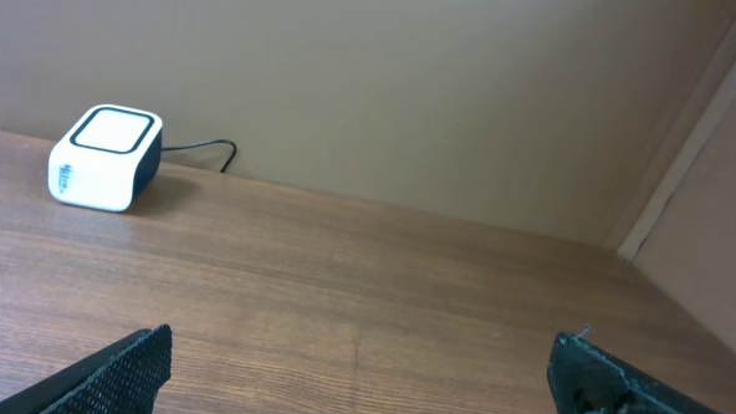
**Could you estimate how far the surface at (321,257) is from the camera?**
I'd say 471 mm.

**The surface at (722,54) or the surface at (100,9), which one's closer?**
The surface at (100,9) is the nearer one.

**Compute the norm of the vector from the surface at (316,292) to the surface at (458,188).**
About 335 mm apart.

**Out of the surface at (458,188) and the surface at (634,315), which one is the farther away?**
That's the surface at (458,188).

**Distance of the surface at (316,292) from the lens?**
Around 413 mm.

**quick q: the surface at (392,44) under 340 mm from the cam? Reply YES or NO.**
NO.

**Distance, the surface at (392,44) to the surface at (634,315)?**
Best guess: 482 mm.

